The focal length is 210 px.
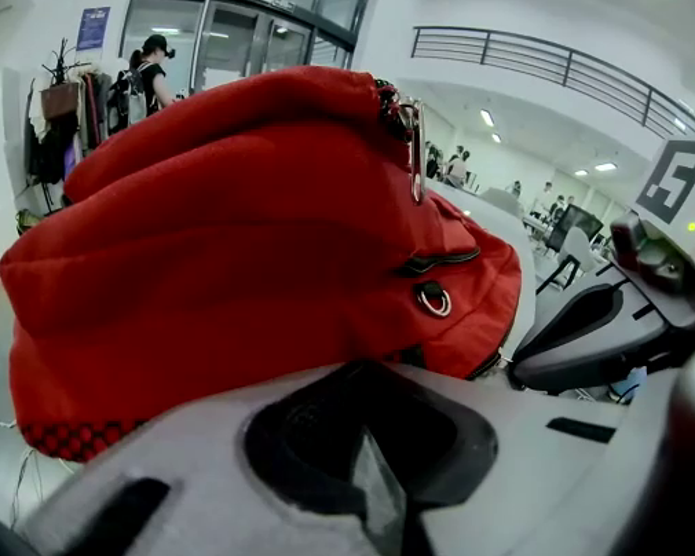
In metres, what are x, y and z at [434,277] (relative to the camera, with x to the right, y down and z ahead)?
(0.070, 0.000, 0.160)

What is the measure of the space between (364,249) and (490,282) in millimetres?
183

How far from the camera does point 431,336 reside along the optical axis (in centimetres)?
11.7

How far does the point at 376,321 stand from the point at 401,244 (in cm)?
4.5

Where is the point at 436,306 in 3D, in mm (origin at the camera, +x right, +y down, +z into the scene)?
(65, 21, 144)

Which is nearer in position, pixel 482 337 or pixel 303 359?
pixel 303 359

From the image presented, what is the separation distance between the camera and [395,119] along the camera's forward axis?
0.203ft

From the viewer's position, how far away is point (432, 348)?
0.111m

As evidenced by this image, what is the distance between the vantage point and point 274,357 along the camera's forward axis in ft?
0.288

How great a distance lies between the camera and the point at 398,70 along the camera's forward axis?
2823 mm

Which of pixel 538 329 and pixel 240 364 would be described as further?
pixel 538 329

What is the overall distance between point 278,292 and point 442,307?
117 mm

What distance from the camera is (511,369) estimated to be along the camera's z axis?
0.124 metres

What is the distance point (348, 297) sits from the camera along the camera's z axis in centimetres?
8.6

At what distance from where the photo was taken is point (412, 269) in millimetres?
114

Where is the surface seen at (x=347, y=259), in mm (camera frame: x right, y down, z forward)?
(0, -6, 72)

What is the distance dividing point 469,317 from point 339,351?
0.110 m

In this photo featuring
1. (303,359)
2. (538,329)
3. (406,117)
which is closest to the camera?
(406,117)

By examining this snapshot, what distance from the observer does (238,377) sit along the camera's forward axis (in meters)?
0.079

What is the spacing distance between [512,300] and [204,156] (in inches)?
9.41

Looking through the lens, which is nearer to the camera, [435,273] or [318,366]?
[318,366]

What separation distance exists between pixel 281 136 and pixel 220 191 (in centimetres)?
1.9

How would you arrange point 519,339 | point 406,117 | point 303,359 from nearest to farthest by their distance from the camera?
point 406,117, point 303,359, point 519,339
